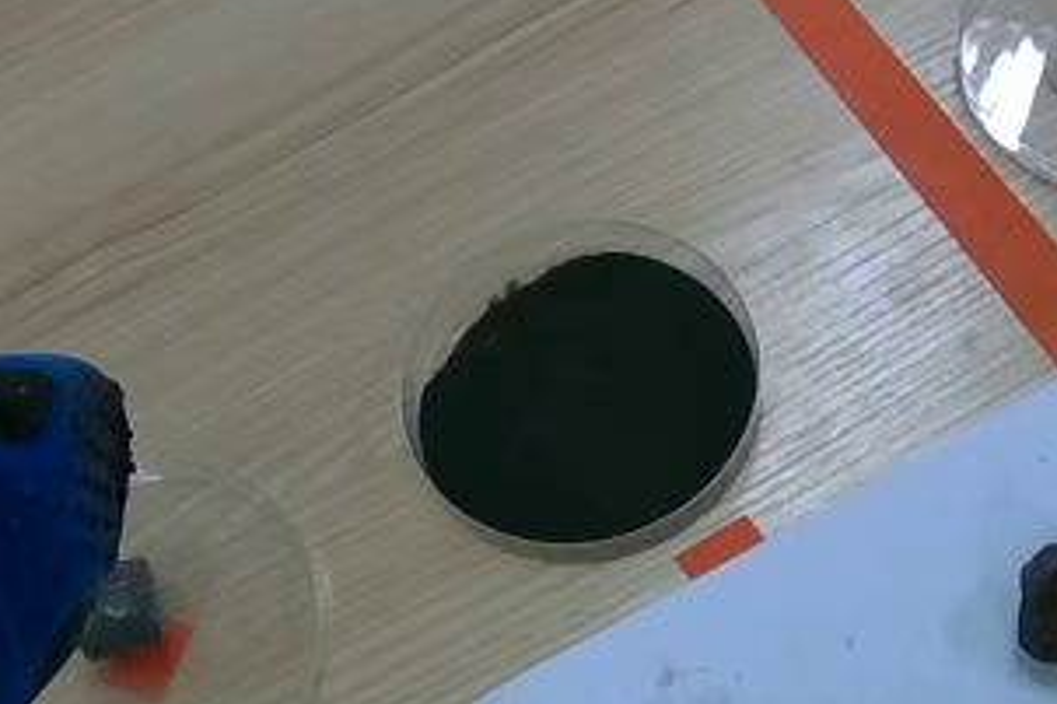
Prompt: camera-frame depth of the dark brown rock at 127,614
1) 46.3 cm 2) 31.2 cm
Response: 2

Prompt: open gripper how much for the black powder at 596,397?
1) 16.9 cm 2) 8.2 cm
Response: 2

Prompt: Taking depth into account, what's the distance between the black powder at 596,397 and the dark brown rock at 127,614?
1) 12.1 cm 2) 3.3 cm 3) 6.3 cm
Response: 1

